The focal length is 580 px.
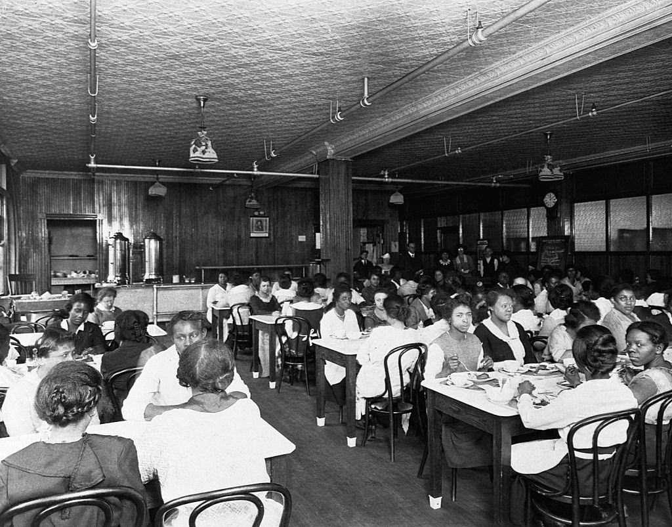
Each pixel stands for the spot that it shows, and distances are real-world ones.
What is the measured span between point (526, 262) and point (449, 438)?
35.7ft

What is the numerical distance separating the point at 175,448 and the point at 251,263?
1344 cm

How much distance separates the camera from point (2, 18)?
4.73 metres

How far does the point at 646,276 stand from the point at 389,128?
5.36 m

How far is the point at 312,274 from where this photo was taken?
48.6 feet

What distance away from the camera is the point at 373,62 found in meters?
5.72

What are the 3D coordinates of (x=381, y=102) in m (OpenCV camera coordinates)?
(0.56, -2.00, 7.19)

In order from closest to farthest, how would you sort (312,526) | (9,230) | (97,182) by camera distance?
(312,526) → (9,230) → (97,182)

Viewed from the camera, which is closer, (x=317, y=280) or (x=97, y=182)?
(x=317, y=280)

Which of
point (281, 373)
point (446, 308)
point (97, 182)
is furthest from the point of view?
point (97, 182)

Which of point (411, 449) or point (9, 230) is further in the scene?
point (9, 230)

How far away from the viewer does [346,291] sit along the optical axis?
18.6 ft

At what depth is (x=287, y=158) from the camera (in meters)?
11.7

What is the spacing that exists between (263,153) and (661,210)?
24.7ft

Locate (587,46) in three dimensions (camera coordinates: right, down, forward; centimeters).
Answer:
(208, -179, 480)

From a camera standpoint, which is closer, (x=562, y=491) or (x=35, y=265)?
(x=562, y=491)

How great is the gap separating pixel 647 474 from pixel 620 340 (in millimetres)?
2227

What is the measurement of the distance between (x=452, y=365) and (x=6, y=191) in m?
10.0

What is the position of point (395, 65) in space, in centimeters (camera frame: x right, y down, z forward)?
(59, -198, 581)

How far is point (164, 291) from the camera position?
38.7 feet

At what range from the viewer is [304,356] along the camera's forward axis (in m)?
6.23

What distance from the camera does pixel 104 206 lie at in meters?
13.6

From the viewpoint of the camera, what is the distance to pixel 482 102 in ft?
20.7
